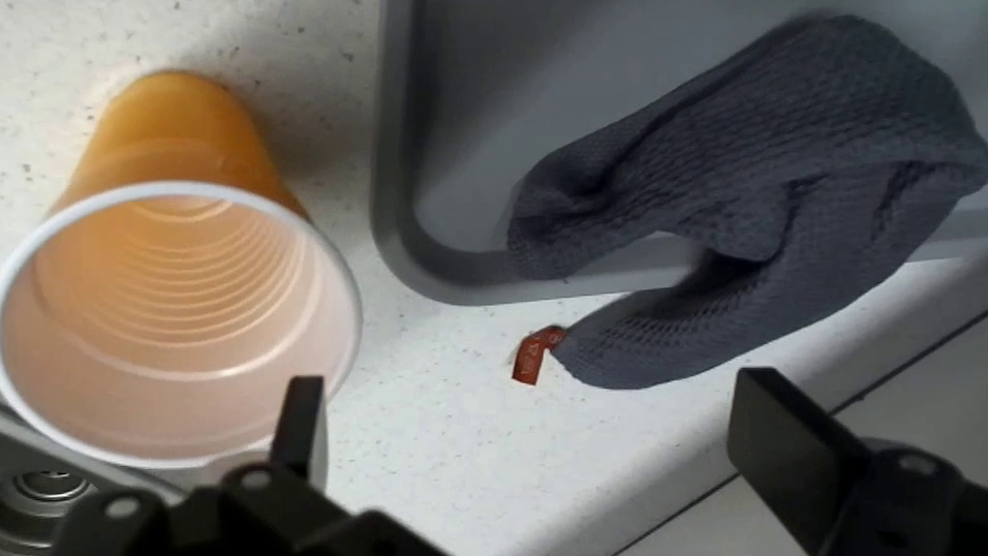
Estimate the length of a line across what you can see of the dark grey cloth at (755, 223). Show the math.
True size ≈ 11.8 cm
Edges: (679, 87), (811, 323)
Apparent size = √((811 − 679)² + (323 − 87)²) = 270 px
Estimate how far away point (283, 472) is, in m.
0.114
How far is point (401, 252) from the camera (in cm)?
31.7
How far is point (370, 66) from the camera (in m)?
0.283
